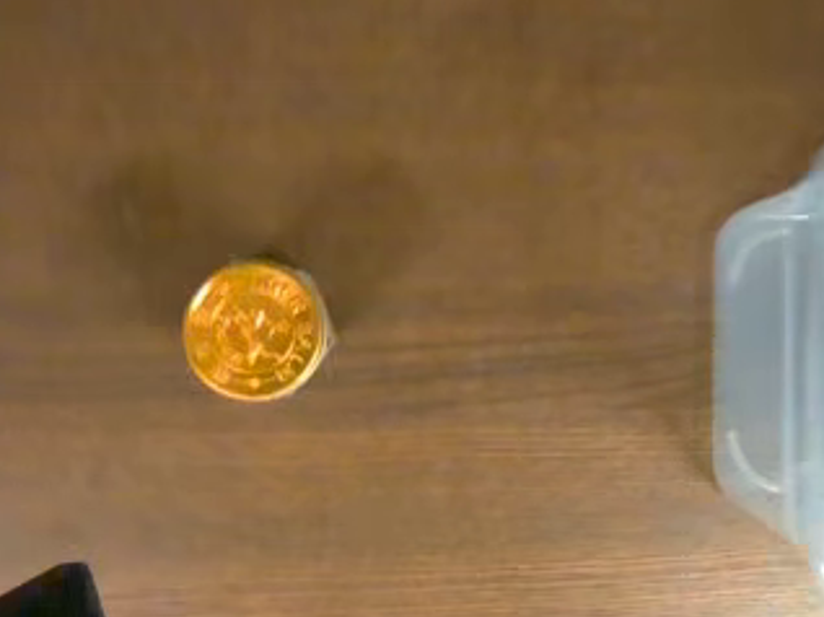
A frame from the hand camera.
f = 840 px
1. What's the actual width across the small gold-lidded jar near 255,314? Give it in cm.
The small gold-lidded jar near 255,314: about 4.1cm.
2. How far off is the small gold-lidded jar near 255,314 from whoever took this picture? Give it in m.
It's about 0.243m away.
